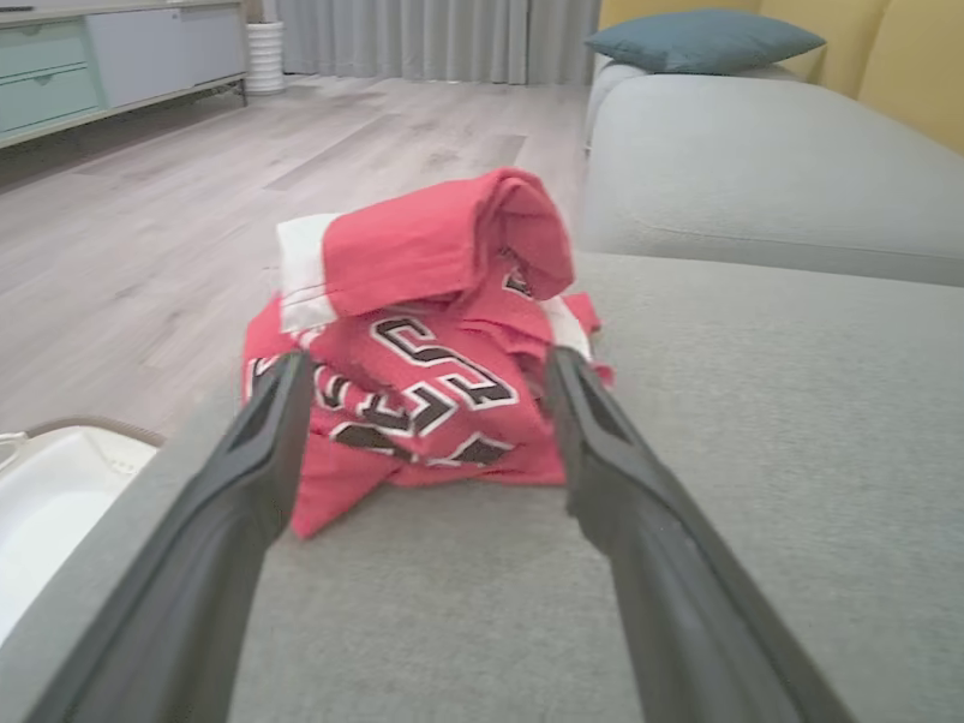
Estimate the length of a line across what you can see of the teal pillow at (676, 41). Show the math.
Physical size: about 65.4 cm
Edge pixels: (586, 41), (824, 41)
Apparent size = 824 - 586 = 238 px
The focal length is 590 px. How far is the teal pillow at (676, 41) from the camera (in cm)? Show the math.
Depth = focal length * physical size / apparent size = 590 * 65.4 / 238 = 162.1 cm
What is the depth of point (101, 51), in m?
2.088
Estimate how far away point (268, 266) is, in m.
1.359
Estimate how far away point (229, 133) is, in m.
2.485
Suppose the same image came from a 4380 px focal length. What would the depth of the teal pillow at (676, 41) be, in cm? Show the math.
Depth = focal length * physical size / apparent size = 4380 * 65.4 / 238 = 1203.6 cm
